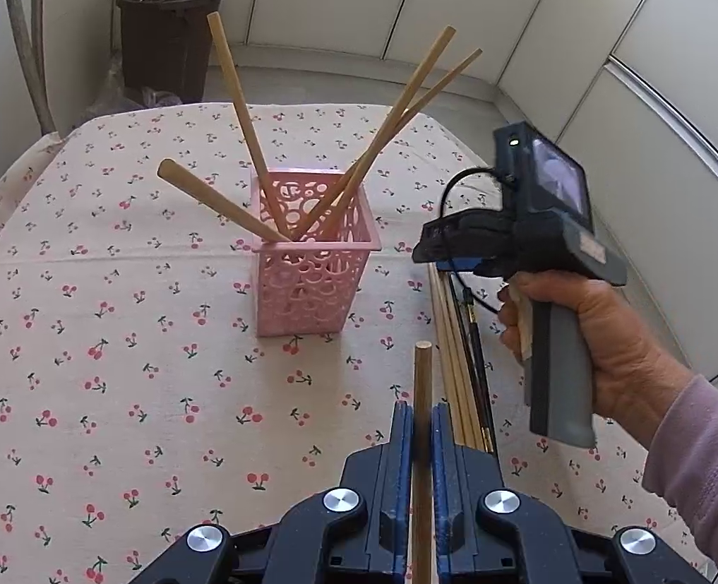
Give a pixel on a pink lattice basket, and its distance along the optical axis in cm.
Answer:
(312, 287), 28.6 cm

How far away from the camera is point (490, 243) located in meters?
0.267

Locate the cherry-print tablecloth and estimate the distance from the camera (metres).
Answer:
(142, 414), 0.262 metres

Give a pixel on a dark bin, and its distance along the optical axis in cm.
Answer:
(171, 33), 74.3 cm

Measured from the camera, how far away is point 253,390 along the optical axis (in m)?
0.295

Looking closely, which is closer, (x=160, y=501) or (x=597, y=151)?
(x=160, y=501)

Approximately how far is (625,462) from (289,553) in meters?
0.369

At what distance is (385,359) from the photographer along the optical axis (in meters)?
0.335

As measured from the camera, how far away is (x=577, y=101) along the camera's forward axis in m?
0.961

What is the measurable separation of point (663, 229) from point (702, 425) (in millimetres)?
742

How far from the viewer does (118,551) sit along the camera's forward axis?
0.666ft

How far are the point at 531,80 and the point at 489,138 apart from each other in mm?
231

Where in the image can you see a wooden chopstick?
(423, 372)

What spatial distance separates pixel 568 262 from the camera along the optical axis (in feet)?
0.765

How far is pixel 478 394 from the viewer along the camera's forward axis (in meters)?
0.328

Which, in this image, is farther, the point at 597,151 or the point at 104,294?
the point at 597,151

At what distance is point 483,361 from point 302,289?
6.61 inches

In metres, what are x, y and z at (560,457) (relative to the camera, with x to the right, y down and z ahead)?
(0.161, 0.135, 0.307)

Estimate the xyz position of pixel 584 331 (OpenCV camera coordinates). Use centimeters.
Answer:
(13.2, 2.3, 23.2)

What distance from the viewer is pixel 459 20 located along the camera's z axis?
1.090 meters

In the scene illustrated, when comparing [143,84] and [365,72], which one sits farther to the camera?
[365,72]
